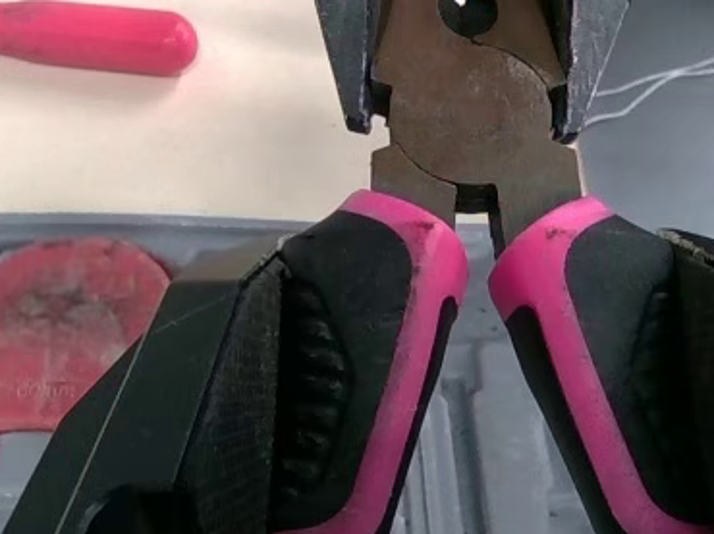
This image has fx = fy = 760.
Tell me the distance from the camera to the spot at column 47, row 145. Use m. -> 0.266 m
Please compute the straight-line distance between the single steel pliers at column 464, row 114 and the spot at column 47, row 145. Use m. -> 0.210 m
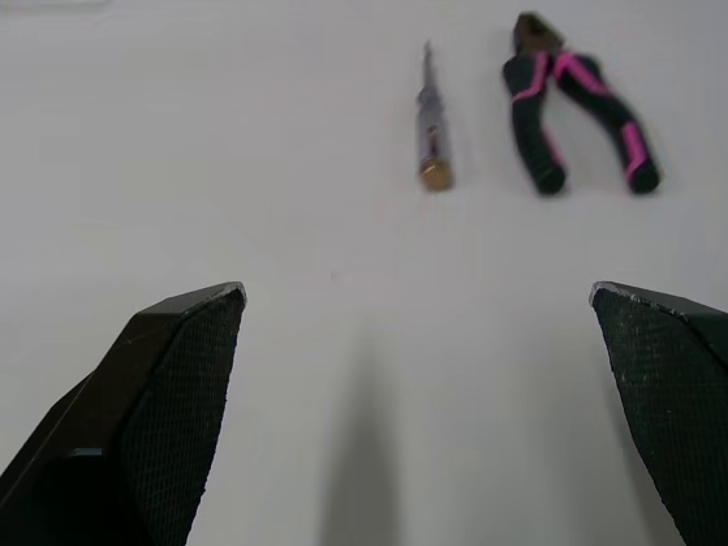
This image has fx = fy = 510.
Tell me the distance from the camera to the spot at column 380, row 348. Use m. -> 0.163 m
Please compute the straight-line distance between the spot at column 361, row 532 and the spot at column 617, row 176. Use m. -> 0.174 m
